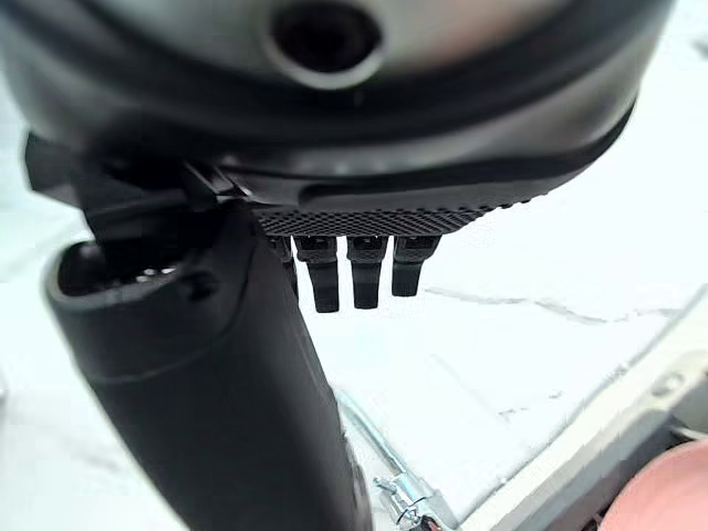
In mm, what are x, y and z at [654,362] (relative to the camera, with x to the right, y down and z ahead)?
(355, 100, 394)

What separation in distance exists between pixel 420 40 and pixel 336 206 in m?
0.031

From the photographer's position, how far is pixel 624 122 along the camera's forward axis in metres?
0.065

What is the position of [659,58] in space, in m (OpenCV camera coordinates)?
(0.420, -0.301, 0.451)

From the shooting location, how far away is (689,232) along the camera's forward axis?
40.3 cm

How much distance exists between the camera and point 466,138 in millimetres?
53

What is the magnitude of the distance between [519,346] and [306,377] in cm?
45.0

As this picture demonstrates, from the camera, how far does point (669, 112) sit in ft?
1.420

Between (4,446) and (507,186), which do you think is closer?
(507,186)

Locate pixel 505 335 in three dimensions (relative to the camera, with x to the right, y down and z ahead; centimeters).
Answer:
(20.4, 7.8, 45.2)

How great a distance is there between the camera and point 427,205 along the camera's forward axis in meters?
0.071

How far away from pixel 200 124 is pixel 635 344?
0.518m

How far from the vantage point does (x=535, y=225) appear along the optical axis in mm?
467

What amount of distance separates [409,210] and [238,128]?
1.60 inches

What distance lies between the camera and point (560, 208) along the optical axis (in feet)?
1.511

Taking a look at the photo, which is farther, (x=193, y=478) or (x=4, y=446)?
(x=4, y=446)

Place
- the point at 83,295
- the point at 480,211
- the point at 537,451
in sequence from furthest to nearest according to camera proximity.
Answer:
the point at 537,451, the point at 480,211, the point at 83,295

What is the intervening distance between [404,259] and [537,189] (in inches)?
3.80

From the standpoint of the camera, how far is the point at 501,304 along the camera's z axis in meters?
0.462

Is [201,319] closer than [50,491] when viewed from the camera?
Yes

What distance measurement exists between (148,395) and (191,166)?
1.30 inches

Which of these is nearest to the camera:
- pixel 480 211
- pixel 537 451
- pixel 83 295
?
pixel 83 295

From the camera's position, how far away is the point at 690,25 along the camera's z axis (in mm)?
439
